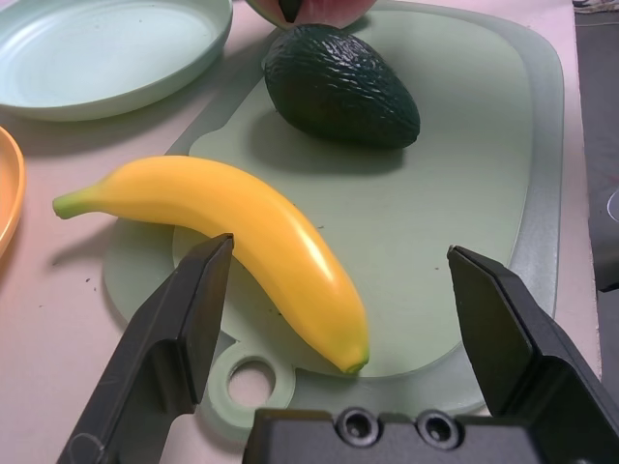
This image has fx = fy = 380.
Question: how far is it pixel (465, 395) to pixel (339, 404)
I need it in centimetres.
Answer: 4.9 cm

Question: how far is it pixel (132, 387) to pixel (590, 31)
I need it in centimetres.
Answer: 239.9 cm

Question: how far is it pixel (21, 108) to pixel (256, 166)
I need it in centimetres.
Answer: 15.6 cm

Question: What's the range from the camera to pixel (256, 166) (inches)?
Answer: 9.0 in

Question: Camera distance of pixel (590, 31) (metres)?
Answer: 1.785 m

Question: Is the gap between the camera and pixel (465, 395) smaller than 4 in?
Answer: no

